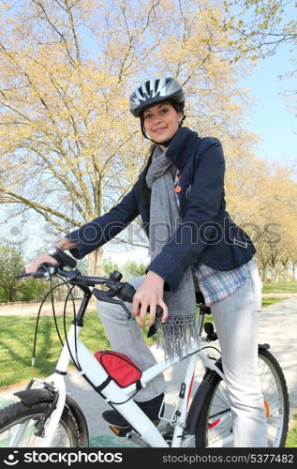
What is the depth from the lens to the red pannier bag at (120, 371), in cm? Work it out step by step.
Edge pixels: (99, 351), (129, 386)
True span across the line of sight ~ 22.7 cm
Apparent span = sqrt((129 - 99)**2 + (386 - 351)**2) = 46 px
Focal length ~ 400 px
Distance = focal length * true span / apparent span = 400 * 22.7 / 46 = 197.4 cm
